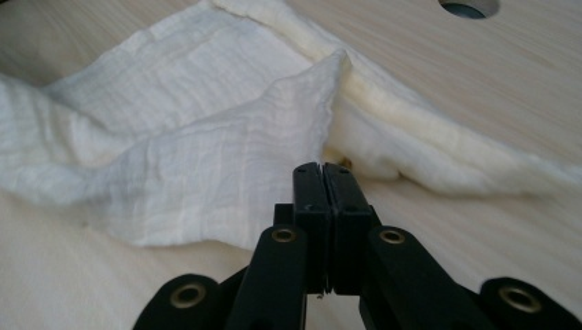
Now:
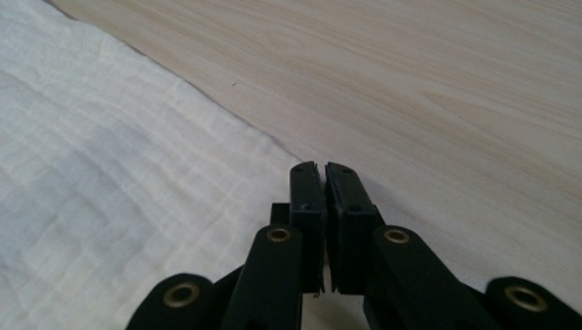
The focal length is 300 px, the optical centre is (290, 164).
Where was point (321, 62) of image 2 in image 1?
[492, 108]
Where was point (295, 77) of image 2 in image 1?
[472, 117]
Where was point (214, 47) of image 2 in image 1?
[404, 82]
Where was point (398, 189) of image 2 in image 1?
[564, 214]
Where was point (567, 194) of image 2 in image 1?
out of view
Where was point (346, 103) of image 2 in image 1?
[515, 144]
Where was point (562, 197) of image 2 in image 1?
out of view
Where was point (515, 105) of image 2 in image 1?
out of view
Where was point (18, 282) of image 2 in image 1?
hidden
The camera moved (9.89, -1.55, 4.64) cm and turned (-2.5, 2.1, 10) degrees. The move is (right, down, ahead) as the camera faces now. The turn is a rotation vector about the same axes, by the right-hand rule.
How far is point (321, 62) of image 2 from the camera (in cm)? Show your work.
In image 1: (492, 108)
Lens distortion: small
Corrected for the turn = (492, 108) rotated by (2.5, -2.1, -10) degrees = (465, 63)
Parallax in x = 465 - 321 = 144 px
Pixels from centre = 465 - 290 = 175 px
Depth = (focal length * move right - pixels from centre * move ahead) / parallax = (300 * 9.89 - 175 * 4.64) / 144 = (2967 - 812) / 144 = 2155 / 144 = 15.0 cm
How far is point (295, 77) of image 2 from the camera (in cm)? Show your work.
In image 1: (472, 117)
Lens distortion: small
Corrected for the turn = (472, 117) rotated by (2.5, -2.1, -10) degrees = (447, 75)
Parallax in x = 447 - 295 = 152 px
Pixels from centre = 447 - 290 = 157 px
Depth = (focal length * move right - pixels from centre * move ahead) / parallax = (300 * 9.89 - 157 * 4.64) / 152 = (2967 - 728.48) / 152 = 2238.52 / 152 = 14.7 cm
